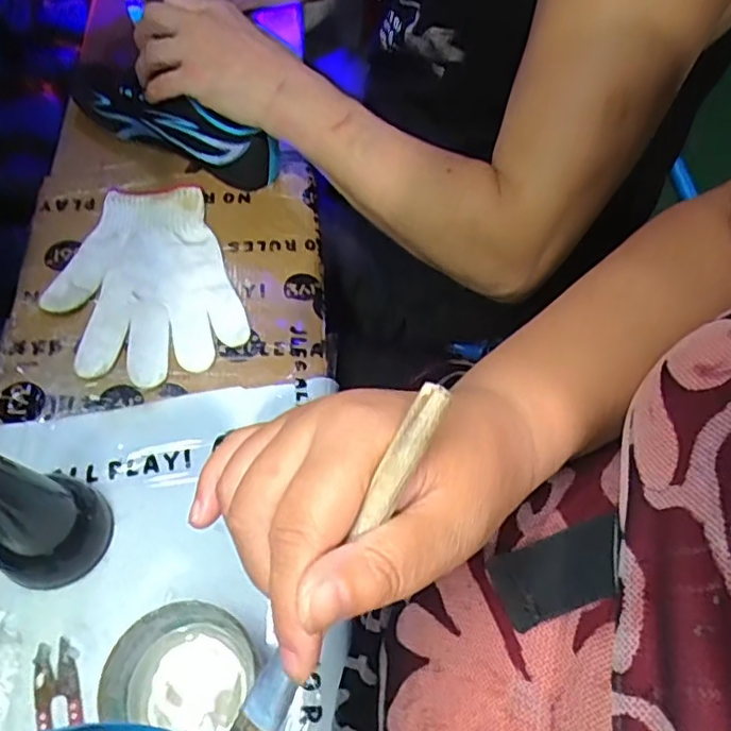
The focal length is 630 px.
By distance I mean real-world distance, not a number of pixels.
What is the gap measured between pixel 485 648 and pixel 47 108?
0.742 meters

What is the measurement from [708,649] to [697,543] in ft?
0.099

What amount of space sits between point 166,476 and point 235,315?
0.468 ft

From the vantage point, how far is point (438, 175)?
18.19 inches

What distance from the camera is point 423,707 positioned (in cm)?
26.1

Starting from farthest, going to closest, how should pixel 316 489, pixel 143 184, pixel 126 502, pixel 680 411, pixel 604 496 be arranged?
pixel 143 184 → pixel 126 502 → pixel 604 496 → pixel 680 411 → pixel 316 489

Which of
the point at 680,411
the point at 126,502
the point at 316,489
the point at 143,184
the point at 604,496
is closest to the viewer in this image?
the point at 316,489

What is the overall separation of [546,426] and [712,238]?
14.8 cm

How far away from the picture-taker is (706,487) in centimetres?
18.8

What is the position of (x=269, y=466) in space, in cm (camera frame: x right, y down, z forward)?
(-3.2, 3.4, 20.8)

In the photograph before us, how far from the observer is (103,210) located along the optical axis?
558 mm

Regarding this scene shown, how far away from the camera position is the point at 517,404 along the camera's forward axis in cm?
24.9

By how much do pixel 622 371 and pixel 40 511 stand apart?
0.316 m

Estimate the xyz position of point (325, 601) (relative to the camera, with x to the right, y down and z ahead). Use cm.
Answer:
(-1.1, 6.6, 17.5)

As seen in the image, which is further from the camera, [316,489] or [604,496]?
[604,496]

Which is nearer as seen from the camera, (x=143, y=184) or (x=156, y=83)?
(x=156, y=83)

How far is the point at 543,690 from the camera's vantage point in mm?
229

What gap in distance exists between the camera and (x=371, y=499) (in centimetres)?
19.6

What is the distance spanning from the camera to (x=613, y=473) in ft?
0.898

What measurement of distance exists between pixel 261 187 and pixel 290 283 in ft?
0.373

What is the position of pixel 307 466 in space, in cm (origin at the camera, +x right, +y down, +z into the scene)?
(-1.8, 3.2, 19.9)

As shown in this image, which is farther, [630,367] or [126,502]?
[126,502]

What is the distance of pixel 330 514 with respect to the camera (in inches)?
7.52
